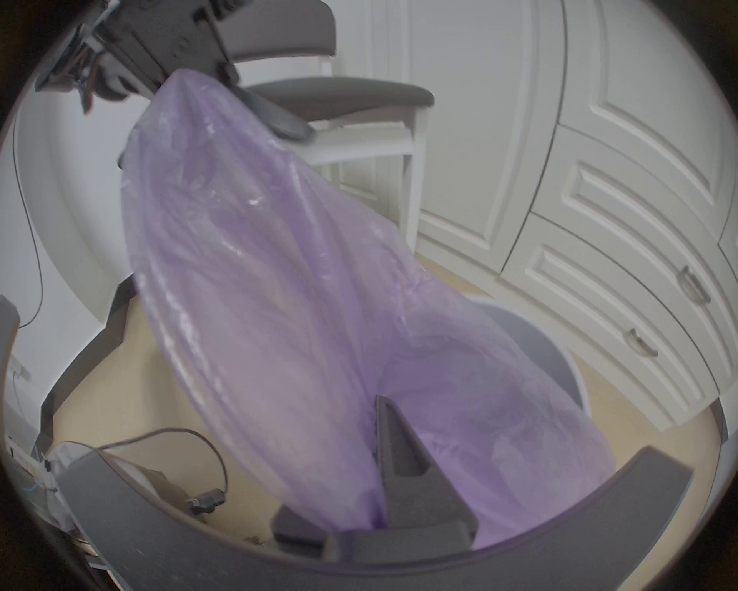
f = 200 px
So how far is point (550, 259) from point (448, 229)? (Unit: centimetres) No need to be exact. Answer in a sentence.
The actual distance between point (550, 259) and point (448, 229) is close to 27 cm.

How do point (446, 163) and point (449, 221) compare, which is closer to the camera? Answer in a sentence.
Of point (449, 221) and point (446, 163), the one nearer the lens is point (446, 163).

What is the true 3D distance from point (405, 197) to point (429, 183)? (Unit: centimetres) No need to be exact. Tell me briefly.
Point (405, 197) and point (429, 183) are 22 cm apart.

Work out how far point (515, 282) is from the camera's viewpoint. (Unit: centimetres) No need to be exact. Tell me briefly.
The camera's distance to point (515, 282) comes out to 43 cm.

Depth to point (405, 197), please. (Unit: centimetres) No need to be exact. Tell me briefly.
The picture puts point (405, 197) at a depth of 31 cm.

